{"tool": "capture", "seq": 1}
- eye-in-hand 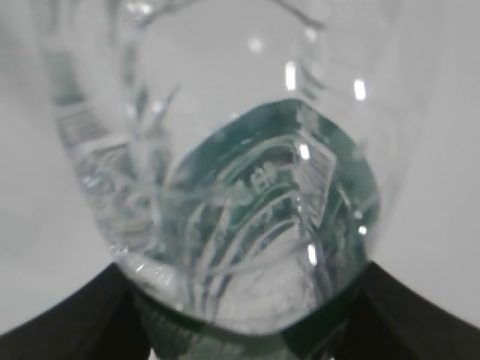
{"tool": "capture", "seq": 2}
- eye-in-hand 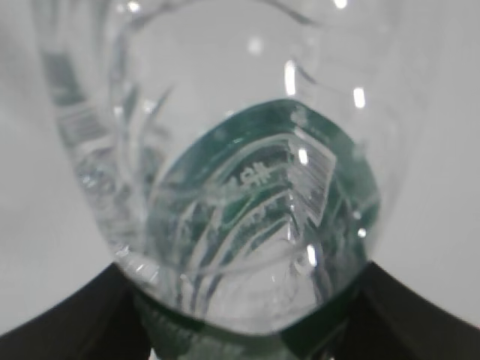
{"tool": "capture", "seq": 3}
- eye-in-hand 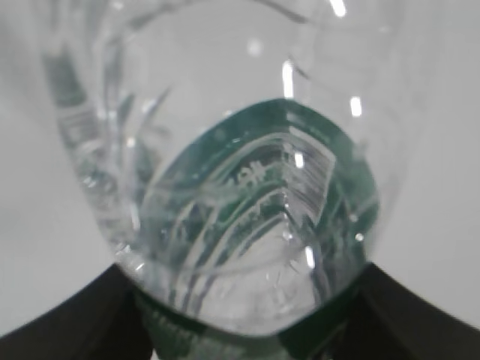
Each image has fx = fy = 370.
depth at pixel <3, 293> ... 24.2 centimetres.
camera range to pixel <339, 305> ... 9.5 centimetres.
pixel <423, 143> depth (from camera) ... 30.5 centimetres.
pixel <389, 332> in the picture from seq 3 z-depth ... 6.7 centimetres.
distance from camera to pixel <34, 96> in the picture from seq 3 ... 22.7 centimetres.
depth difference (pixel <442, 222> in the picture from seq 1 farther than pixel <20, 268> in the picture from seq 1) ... 6.1 centimetres.
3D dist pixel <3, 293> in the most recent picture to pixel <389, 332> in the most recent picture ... 25.9 centimetres.
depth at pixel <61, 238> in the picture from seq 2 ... 26.8 centimetres.
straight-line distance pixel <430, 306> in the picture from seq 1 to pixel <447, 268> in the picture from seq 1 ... 25.3 centimetres.
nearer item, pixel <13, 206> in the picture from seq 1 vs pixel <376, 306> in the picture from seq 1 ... Pixel <376, 306> in the picture from seq 1.
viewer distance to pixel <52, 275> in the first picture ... 25.4 centimetres.
